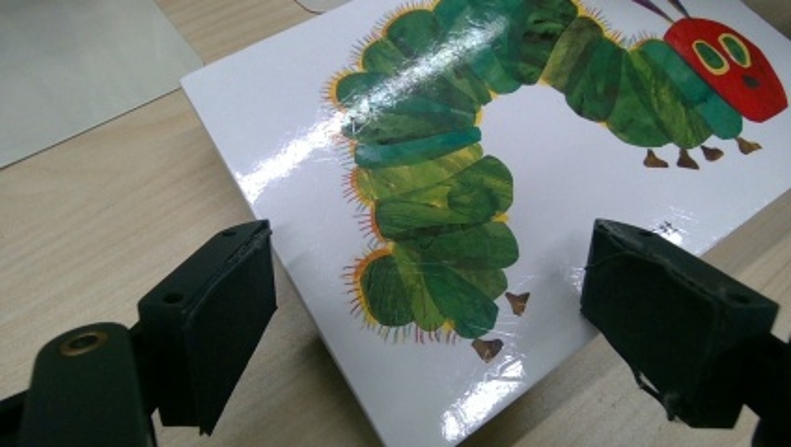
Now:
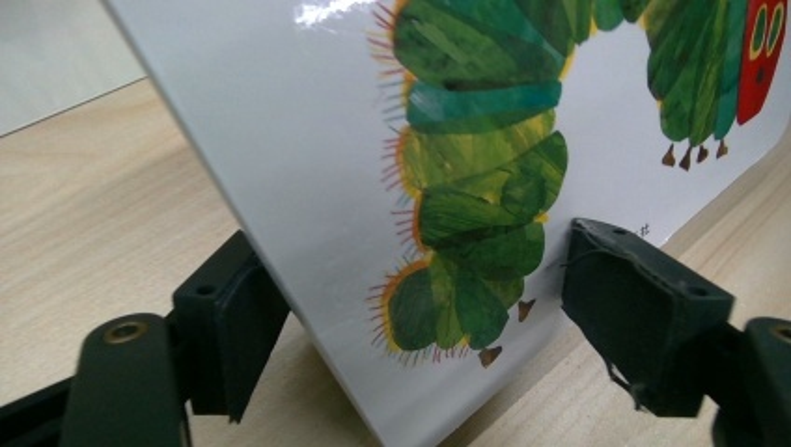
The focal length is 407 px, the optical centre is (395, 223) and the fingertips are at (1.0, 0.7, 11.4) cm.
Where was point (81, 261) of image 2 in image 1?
[103, 279]
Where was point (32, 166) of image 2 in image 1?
[61, 183]
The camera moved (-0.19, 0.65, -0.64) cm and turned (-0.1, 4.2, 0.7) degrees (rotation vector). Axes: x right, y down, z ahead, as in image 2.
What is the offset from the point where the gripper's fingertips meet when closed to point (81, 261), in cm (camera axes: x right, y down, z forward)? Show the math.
In image 1: (103, 279)
Lens distortion: small
Corrected for the turn = (103, 279) rotated by (0.1, -4.2, -0.7) degrees = (56, 285)
Parallax in x = 56 - 81 = -25 px
Pixels from centre = 56 - 395 = -339 px
Depth = (focal length · move right - pixels from centre · move ahead) / parallax = (407 · (-0.19) - (-339) · (-0.64)) / (-25) = (-77.33 - 216.96) / (-25) = -294.29 / (-25) = 11.8 cm
Right of the camera = (x - centre x) · depth / focal length = (81 - 395) · 11.8 / 407 = -9.1 cm
Down from the camera = (y - centre y) · depth / focal length = (261 - 223) · 11.8 / 407 = 1.1 cm
Offset = (right, down, depth) - fingertips = (-9.1, 1.1, 11.8) - (1.0, 0.7, 11.4) = (-10.1, 0.4, 0.4) cm
Between the fingers? no
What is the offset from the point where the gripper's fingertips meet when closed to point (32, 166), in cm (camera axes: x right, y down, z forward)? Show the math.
In image 1: (61, 183)
Lens distortion: small
Corrected for the turn = (61, 183) rotated by (0.1, -4.2, -0.7) degrees = (7, 184)
Parallax in x = 7 - 32 = -25 px
Pixels from centre = 7 - 395 = -388 px
Depth = (focal length · move right - pixels from centre · move ahead) / parallax = (407 · (-0.19) - (-388) · (-0.64)) / (-25) = (-77.33 - 248.32) / (-25) = -325.65 / (-25) = 13.0 cm
Right of the camera = (x - centre x) · depth / focal length = (32 - 395) · 13.0 / 407 = -11.6 cm
Down from the camera = (y - centre y) · depth / focal length = (166 - 223) · 13.0 / 407 = -1.8 cm
Offset = (right, down, depth) - fingertips = (-11.6, -1.8, 13.0) - (1.0, 0.7, 11.4) = (-12.6, -2.5, 1.6) cm
Between the fingers? no
